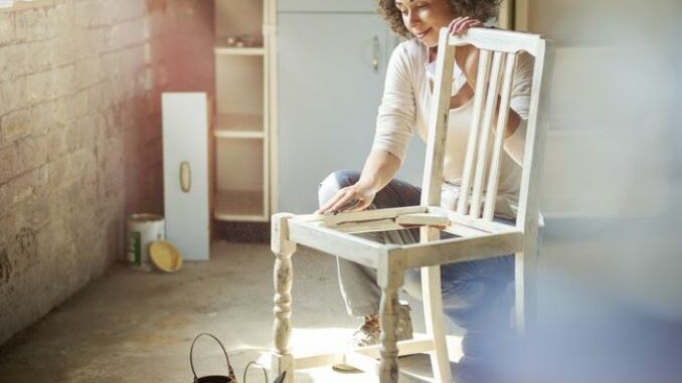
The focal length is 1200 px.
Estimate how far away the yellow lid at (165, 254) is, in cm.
406.6
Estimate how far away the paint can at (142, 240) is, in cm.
405.9
